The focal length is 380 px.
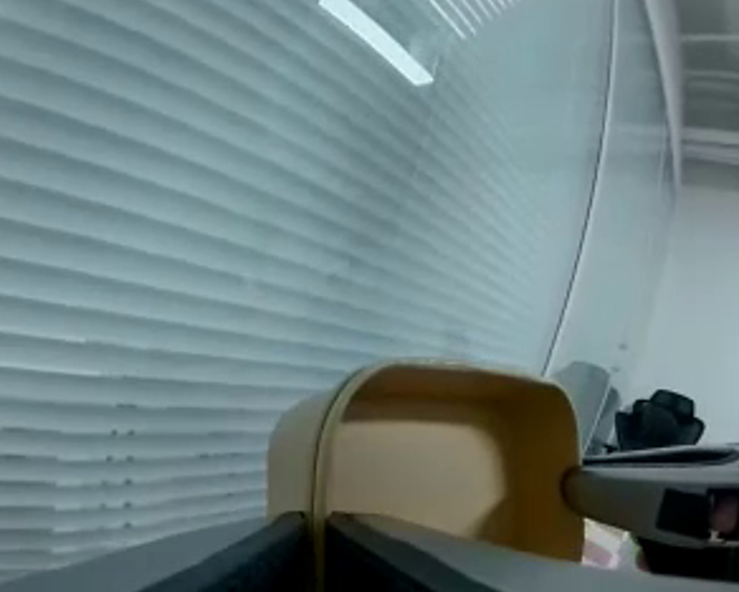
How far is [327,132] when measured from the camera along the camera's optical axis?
0.964ft

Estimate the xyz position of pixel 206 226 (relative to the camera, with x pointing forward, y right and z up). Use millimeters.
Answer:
(242, -110, 49)

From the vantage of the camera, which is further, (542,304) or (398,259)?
(542,304)

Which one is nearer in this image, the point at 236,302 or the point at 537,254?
the point at 236,302

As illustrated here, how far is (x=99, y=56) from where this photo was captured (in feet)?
0.55

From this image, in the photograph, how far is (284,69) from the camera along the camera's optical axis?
0.835ft

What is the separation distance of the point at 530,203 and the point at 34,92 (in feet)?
1.98

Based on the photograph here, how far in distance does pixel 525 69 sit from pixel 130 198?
53.6 centimetres

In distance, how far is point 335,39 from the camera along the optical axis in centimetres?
27.4

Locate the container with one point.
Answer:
[446,456]

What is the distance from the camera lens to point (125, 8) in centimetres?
16.9

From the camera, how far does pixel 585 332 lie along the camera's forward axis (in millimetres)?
970

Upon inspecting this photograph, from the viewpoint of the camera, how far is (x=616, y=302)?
1.22 m

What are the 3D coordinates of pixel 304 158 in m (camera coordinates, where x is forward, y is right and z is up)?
(0.285, -0.048, 0.108)

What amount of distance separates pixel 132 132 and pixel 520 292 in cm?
57.4

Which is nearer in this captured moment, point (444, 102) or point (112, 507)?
point (112, 507)

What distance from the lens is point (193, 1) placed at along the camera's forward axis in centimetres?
19.5

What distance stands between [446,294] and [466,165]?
153 millimetres
